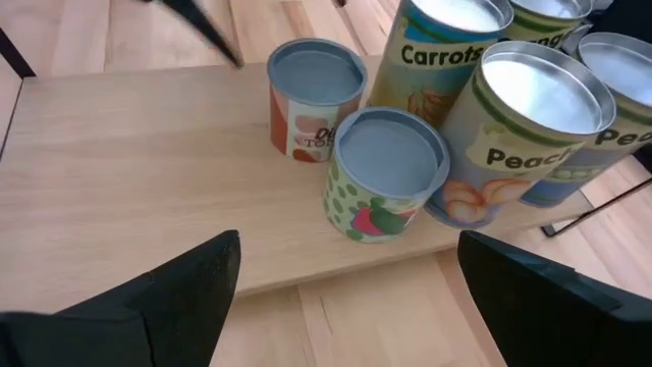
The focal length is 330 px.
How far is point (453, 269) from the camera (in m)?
0.252
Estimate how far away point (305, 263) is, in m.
0.199
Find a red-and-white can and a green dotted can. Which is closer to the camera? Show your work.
Red-and-white can: at (317, 97), depth ≈ 20.7 cm
Green dotted can: at (387, 173), depth ≈ 17.7 cm
Comparison: 17.7 < 20.7
Answer: green dotted can
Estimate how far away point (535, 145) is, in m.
0.145
